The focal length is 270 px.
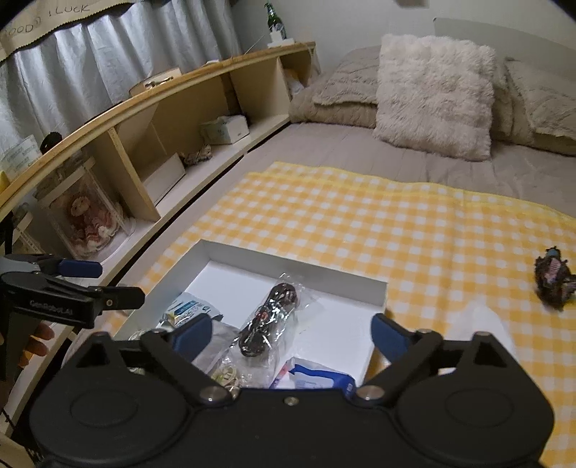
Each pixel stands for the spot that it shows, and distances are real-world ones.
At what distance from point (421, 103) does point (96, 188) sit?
825mm

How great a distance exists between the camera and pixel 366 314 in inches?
13.61

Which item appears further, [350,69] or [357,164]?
[350,69]

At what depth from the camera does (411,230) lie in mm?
445

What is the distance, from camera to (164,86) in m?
0.475

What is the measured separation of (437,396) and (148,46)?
110.1 centimetres

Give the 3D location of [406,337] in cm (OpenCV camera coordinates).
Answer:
(4.5, 3.6, 9.7)

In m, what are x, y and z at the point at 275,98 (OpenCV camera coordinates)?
(-0.071, -0.597, 0.938)

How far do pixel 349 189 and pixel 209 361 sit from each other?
44.5 cm

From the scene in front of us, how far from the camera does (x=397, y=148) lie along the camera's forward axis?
0.691 metres

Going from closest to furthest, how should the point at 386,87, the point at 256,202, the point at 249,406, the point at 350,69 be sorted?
the point at 249,406
the point at 256,202
the point at 386,87
the point at 350,69

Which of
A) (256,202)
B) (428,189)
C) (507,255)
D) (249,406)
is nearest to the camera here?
(249,406)

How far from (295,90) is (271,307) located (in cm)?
102.7

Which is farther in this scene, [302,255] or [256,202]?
[256,202]

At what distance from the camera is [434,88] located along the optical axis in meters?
0.543

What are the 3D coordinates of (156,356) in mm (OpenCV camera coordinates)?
(-42, 33, 69)

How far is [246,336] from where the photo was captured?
12.35 inches

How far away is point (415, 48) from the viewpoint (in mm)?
540

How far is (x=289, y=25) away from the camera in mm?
954

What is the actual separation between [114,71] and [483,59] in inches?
43.65

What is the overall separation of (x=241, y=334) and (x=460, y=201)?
477 millimetres

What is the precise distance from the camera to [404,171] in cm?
59.6

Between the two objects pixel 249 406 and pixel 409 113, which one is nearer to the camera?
pixel 249 406
